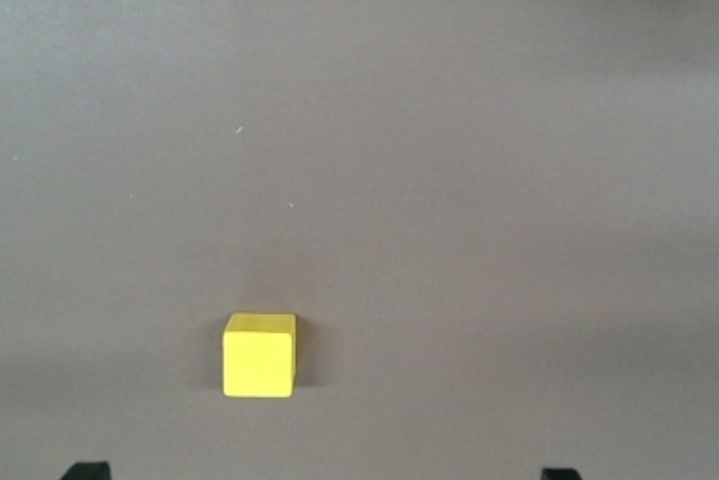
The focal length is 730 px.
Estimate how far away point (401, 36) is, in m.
0.531
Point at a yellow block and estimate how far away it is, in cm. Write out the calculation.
Position in the image: (260, 339)
Edge pixels: (258, 315), (258, 396)
Size in pixels = 396 - 315 = 81 px
Real size ~ 6.0 cm
Distance = focal length * real size / size in pixels = 730 * 6.0 / 81 = 54.1 cm
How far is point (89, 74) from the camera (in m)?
0.536
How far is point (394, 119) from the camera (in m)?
0.542
